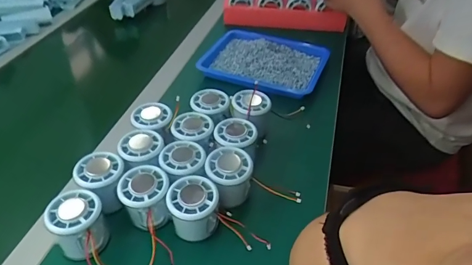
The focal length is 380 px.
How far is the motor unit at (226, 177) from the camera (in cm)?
46.9
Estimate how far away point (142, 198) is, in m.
0.413
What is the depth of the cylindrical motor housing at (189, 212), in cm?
43.4
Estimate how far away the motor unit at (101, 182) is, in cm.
46.3
